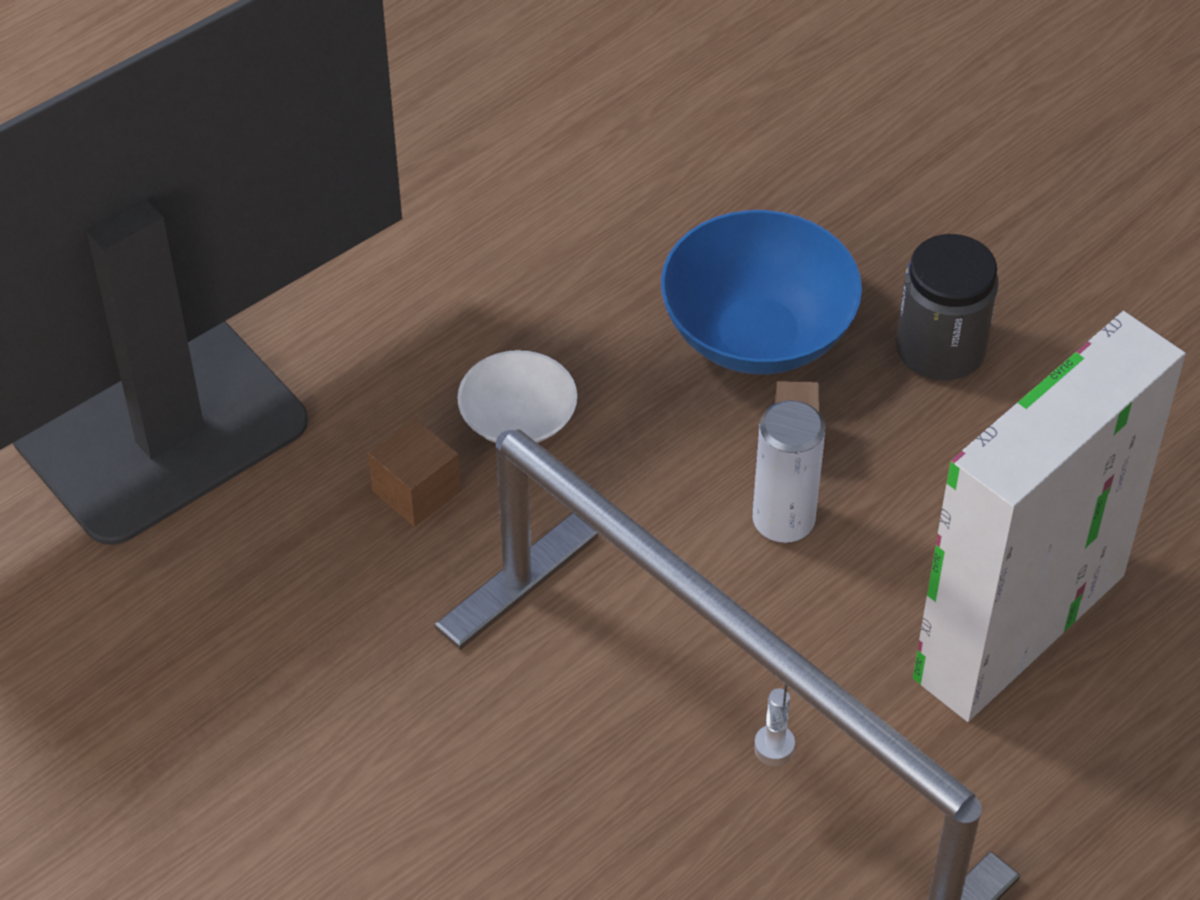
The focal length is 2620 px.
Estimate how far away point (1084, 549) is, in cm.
206.0
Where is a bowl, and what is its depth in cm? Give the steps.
Position in the image: (760, 290)
Endpoints: (662, 292), (860, 292)
Apparent size = 860 - 662 = 198 px
Physical size ≈ 17.5 cm
Distance = focal length · physical size / apparent size = 2620 · 17.5 / 198 = 231.6 cm
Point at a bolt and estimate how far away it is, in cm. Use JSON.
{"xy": [775, 733], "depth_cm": 198.0}
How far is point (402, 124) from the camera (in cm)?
250.8
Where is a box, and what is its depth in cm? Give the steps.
Position in the image: (1044, 513)
Endpoints: (921, 627), (1175, 389)
Apparent size = √((1175 - 921)² + (627 - 389)²) = 348 px
Physical size ≈ 27.0 cm
Distance = focal length · physical size / apparent size = 2620 · 27.0 / 348 = 203.3 cm
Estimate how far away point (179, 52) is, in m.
1.99
